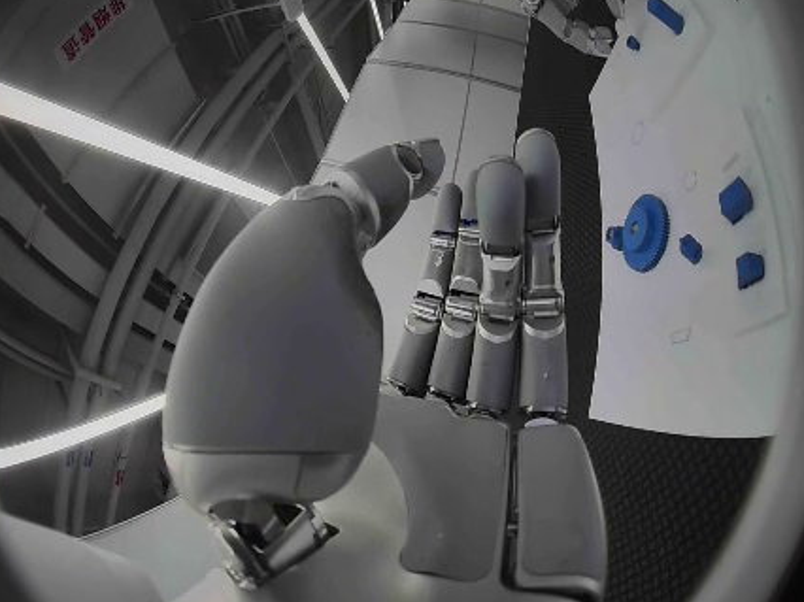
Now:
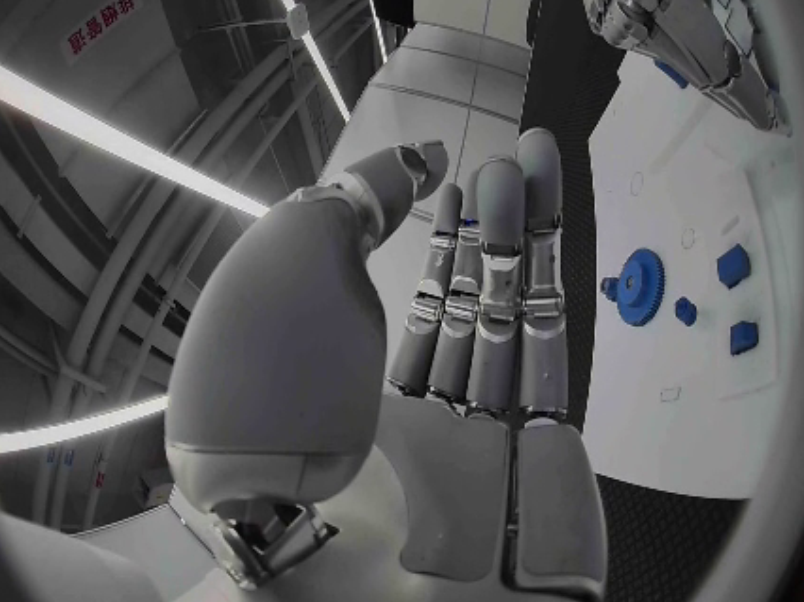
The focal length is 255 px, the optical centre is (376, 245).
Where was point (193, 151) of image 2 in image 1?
[194, 143]
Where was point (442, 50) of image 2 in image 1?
[440, 21]
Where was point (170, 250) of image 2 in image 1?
[177, 243]
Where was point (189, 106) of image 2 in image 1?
[187, 99]
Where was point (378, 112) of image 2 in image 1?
[377, 88]
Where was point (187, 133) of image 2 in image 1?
[187, 125]
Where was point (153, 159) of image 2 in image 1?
[156, 154]
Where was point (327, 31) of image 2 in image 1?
[322, 11]
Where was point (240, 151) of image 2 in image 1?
[241, 139]
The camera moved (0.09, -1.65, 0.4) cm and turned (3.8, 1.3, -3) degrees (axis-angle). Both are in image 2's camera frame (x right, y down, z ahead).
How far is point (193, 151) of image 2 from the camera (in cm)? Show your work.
In image 1: (194, 143)
Lens distortion: too large to triangulate
Depth ≈ 178.1 cm
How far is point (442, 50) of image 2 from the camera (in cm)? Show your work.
In image 1: (440, 21)
Lens distortion: too large to triangulate
Depth ≈ 220.1 cm
